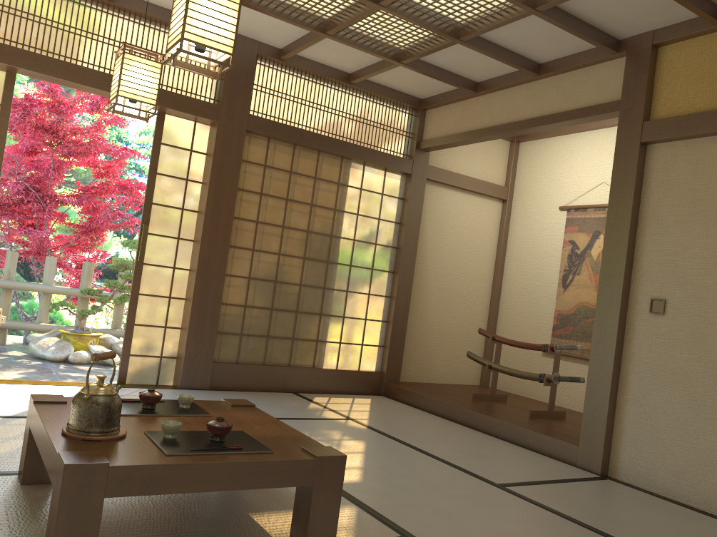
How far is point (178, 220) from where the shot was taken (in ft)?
17.4

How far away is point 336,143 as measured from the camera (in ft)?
19.2

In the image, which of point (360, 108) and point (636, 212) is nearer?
point (636, 212)

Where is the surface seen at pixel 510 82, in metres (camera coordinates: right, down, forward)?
(1.28, -1.57, 5.35)

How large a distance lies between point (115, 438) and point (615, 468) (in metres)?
3.27

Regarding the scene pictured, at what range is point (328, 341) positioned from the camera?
19.7ft

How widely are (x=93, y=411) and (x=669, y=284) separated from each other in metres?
3.44

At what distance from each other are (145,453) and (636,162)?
3587 millimetres

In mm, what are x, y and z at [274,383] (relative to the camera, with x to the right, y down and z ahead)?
(-754, 1029, 5663)

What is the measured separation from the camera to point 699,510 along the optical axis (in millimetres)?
3662

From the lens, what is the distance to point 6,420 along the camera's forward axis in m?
3.53

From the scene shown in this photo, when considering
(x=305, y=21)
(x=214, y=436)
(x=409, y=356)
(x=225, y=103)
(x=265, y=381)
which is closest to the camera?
(x=214, y=436)

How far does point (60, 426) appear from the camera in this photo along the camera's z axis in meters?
2.30

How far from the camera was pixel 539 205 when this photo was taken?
22.2ft

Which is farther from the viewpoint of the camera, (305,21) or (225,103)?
(225,103)

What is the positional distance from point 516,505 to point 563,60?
3364 millimetres

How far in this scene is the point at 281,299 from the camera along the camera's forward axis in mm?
5721

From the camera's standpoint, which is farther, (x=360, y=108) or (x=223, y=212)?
(x=360, y=108)

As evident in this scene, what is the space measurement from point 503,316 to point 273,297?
2723 millimetres

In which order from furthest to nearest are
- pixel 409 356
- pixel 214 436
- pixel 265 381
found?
pixel 409 356, pixel 265 381, pixel 214 436

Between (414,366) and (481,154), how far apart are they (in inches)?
95.5

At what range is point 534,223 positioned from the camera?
6805 mm

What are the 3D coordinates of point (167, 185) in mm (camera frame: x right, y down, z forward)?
(-1585, -686, 5239)
